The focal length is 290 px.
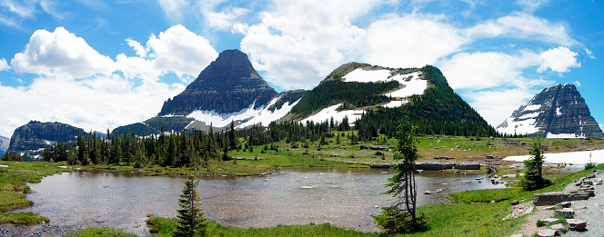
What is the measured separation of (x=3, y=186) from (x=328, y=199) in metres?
53.4

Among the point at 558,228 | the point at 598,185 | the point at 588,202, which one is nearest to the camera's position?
the point at 558,228

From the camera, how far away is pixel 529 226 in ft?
58.6

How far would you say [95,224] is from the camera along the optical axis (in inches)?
1235

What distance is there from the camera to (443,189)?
5406cm

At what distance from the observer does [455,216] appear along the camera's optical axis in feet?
96.7

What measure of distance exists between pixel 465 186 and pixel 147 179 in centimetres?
7092

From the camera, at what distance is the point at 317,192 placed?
52344 mm

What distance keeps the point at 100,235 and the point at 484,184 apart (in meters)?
62.9

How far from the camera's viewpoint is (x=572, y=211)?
17781 millimetres

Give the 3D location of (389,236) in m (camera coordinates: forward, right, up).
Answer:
(25.20, 7.74, -10.43)

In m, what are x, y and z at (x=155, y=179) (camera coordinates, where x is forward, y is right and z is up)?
(69.81, -35.89, -14.89)

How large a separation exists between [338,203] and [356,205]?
285 centimetres

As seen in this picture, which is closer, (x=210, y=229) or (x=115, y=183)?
(x=210, y=229)

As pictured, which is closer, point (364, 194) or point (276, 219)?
point (276, 219)

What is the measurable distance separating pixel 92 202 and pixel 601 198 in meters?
58.5

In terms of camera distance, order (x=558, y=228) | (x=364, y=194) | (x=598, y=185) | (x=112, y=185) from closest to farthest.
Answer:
(x=558, y=228), (x=598, y=185), (x=364, y=194), (x=112, y=185)

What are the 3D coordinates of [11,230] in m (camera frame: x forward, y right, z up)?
(28.12, -28.60, -11.01)

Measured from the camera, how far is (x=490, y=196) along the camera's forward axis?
132 ft

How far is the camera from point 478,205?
33969 millimetres

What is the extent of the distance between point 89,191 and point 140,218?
25.9m

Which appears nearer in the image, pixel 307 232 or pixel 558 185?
pixel 307 232

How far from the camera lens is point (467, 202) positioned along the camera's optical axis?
38.9 metres
